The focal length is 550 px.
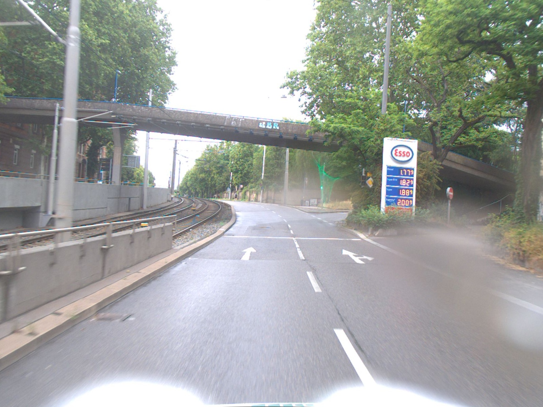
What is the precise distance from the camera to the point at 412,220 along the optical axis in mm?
27742

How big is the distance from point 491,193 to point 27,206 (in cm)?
3621

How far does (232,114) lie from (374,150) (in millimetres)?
11977

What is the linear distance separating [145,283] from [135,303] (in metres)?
1.79

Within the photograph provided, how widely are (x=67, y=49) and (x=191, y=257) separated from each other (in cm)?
732

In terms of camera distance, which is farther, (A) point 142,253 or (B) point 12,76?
(B) point 12,76

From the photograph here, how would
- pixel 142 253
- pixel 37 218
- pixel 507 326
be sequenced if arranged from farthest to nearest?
pixel 37 218 → pixel 142 253 → pixel 507 326

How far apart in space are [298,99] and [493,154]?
15.1 metres

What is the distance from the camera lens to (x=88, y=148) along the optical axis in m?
63.5

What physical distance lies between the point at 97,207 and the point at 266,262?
22170mm

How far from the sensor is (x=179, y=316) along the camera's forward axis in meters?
7.27

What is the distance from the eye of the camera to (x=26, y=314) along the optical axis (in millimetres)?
6408

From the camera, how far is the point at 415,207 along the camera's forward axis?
93.6 ft

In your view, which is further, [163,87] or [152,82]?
[163,87]

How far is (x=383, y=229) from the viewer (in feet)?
86.5

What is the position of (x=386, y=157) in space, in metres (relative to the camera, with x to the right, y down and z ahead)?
(5.93, -2.26, 28.42)

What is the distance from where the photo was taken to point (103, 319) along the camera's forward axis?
276 inches

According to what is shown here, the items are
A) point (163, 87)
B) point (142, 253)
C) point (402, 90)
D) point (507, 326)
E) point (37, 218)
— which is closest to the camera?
point (507, 326)

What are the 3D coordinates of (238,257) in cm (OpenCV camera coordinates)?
(-94, 147, 1550)

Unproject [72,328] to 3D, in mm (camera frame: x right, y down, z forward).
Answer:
(-2348, 1406, 6451)

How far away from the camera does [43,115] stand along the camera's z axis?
124 feet

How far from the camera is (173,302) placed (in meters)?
8.22

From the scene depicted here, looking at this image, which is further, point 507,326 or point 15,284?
point 507,326
